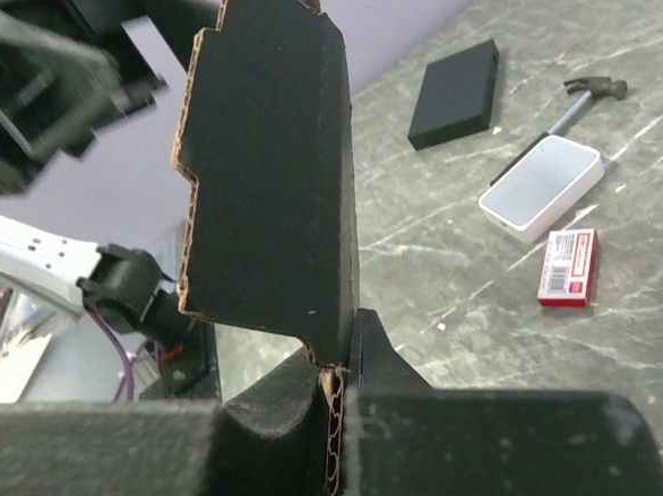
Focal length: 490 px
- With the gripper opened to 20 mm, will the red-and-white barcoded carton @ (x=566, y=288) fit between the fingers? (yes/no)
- no
